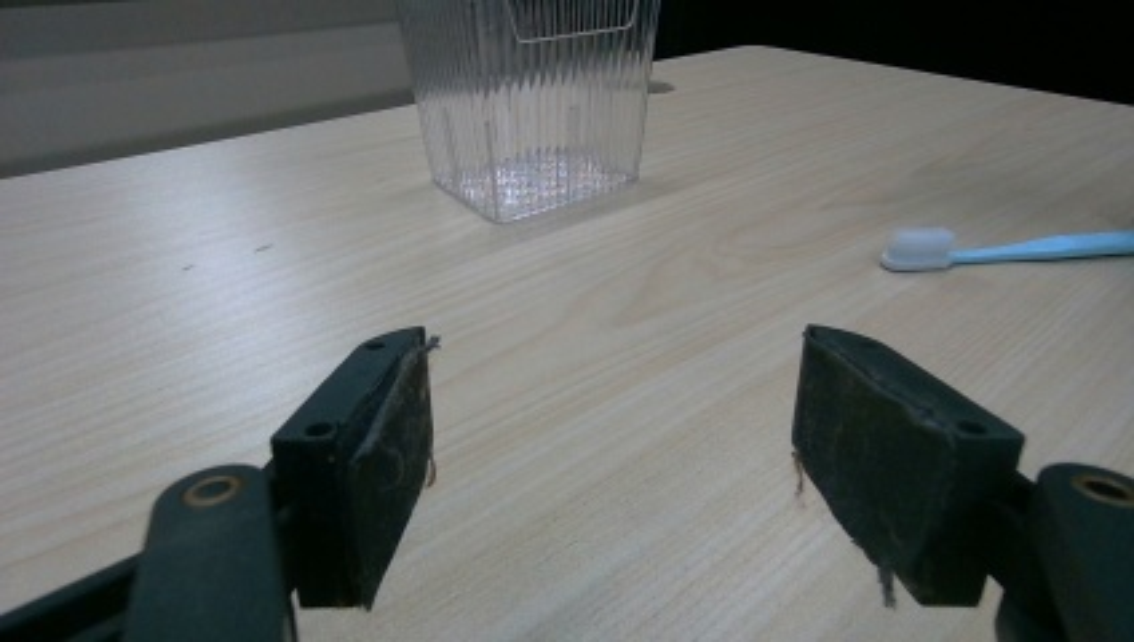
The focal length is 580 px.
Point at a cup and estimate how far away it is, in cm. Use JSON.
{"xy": [530, 105], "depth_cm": 26.6}
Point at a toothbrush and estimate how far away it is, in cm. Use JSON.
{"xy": [1006, 252], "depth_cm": 25.7}
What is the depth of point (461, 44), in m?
0.25
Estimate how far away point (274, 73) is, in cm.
124.7
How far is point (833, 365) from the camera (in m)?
0.09
